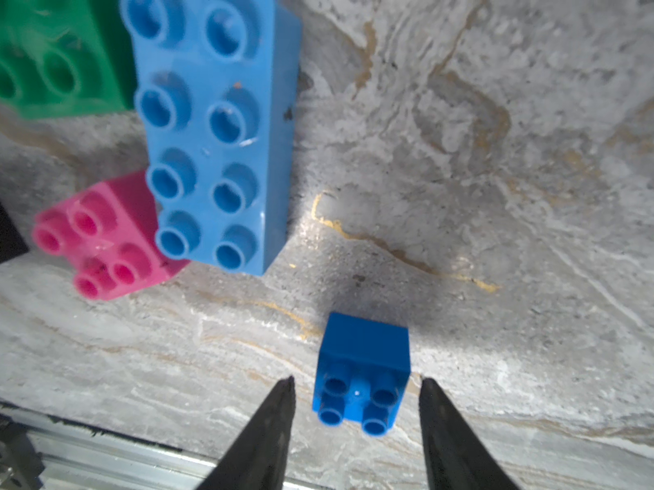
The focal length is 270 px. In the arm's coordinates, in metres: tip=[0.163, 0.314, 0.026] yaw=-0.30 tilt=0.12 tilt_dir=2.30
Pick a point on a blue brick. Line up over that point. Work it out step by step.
Blue brick: at (362, 368)
Spot straight below the gripper: (360, 395)
Offset right in the picture ≈ 0.000 m
Offset up in the picture ≈ 0.010 m
Picture right, in the arm's axes = (cos(yaw), sin(yaw)) = (cos(-0.30), sin(-0.30)) = (0.955, -0.296)
Picture up, in the arm's axes = (-sin(yaw), cos(yaw)) = (0.296, 0.955)
Move = offset right * picture right + offset up * picture up = 0.000 * (0.955, -0.296) + 0.010 * (0.296, 0.955) = (0.003, 0.010) m
Target = tip + move = (0.163, 0.314) + (0.003, 0.010) = (0.166, 0.324) m
Distance to move = sqrt(0.003^2 + 0.010^2) = 0.010 m
Lined up before the move (within 0.02 m)? 0.010 < 0.02, so yes
